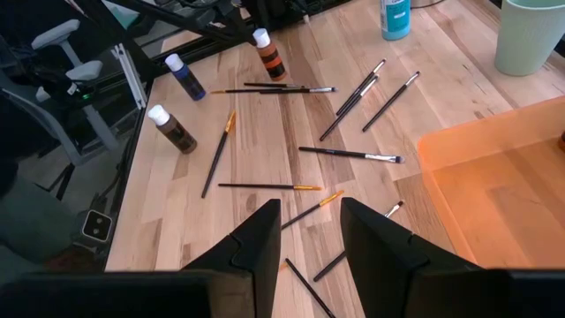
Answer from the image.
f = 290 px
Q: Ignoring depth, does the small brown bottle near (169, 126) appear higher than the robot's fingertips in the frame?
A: Yes.
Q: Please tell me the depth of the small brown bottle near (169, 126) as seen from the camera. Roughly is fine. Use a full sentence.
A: The camera is separated from the small brown bottle near (169, 126) by 47 cm.
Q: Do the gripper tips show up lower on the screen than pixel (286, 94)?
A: Yes.
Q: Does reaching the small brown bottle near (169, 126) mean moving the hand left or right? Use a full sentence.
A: Horizontally, the small brown bottle near (169, 126) is offset from the gripper to the left.
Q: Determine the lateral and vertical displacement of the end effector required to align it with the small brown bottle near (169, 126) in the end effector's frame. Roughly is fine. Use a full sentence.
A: To center the small brown bottle near (169, 126) on the tool axis, the gripper moves 20 cm to the left and 6 cm down.
